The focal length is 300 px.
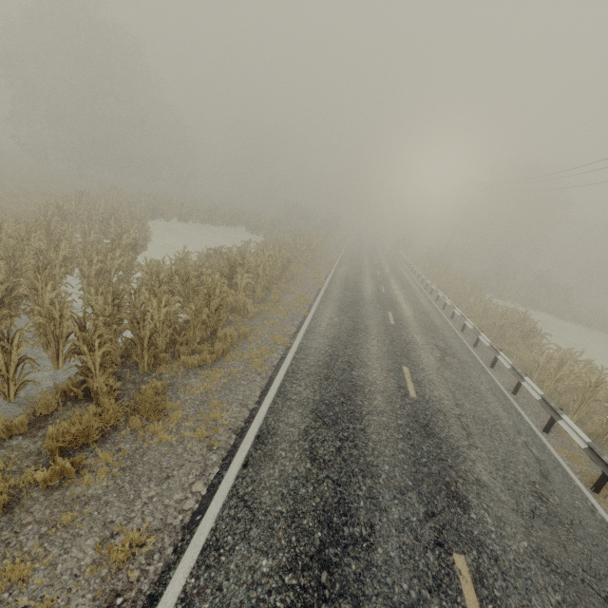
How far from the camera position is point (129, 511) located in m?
4.25

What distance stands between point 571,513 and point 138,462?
8.10 metres

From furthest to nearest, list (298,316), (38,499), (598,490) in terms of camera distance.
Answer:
(298,316)
(598,490)
(38,499)

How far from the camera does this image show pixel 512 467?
6.68 m

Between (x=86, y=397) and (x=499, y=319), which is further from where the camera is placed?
(x=499, y=319)

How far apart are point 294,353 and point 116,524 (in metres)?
5.85

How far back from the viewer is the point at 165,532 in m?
4.10

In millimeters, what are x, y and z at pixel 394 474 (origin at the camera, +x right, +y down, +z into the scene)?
(1689, 3175, 5660)

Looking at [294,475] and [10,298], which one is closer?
[294,475]

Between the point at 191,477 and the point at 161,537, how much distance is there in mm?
956

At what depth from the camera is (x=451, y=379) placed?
10039 millimetres

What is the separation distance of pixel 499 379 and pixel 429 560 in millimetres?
9168

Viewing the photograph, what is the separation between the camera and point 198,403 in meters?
6.56

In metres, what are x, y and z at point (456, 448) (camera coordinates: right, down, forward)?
(3.40, 3.23, 6.77)

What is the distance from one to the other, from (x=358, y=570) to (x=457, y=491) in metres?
2.67

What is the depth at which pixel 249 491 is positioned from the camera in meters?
4.76

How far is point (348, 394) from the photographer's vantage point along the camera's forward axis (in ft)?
25.5

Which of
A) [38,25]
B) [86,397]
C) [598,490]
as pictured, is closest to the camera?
[86,397]

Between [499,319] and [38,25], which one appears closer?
[499,319]
